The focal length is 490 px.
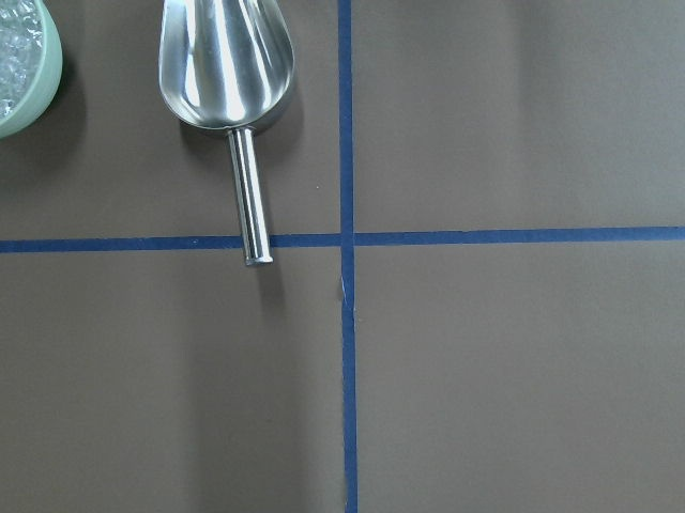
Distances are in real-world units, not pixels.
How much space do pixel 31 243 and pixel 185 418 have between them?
0.185 m

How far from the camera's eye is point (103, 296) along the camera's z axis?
38.7 cm

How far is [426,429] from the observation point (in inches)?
14.78

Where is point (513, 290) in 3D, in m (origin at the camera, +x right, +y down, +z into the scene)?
(0.128, 0.027, 0.375)

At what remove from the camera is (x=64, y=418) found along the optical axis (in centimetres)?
38.7

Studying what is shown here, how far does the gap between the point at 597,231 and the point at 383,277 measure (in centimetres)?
16.5

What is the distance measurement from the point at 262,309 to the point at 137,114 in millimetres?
182

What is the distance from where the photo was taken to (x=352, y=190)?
38.1 cm

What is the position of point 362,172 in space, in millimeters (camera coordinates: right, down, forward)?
(14, -64, 381)

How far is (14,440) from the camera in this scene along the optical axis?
0.388 meters

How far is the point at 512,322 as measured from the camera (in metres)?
0.375

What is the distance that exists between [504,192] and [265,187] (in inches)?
7.20

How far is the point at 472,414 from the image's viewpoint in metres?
0.374

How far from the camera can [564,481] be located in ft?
1.216

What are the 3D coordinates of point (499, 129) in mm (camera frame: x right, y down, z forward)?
(118, -96, 377)

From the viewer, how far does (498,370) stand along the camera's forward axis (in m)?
0.374

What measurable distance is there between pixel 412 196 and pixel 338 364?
0.141 metres

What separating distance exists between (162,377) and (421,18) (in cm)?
34.3
